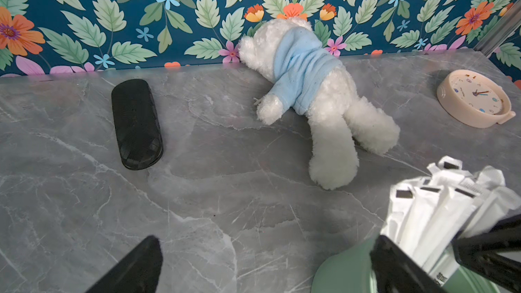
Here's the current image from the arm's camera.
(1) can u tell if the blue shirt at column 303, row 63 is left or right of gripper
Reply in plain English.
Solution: Relative to my fingers, the blue shirt at column 303, row 63 is on my right.
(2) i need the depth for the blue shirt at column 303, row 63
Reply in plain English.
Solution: Along the camera's viewing axis, the blue shirt at column 303, row 63 is 376 mm out.
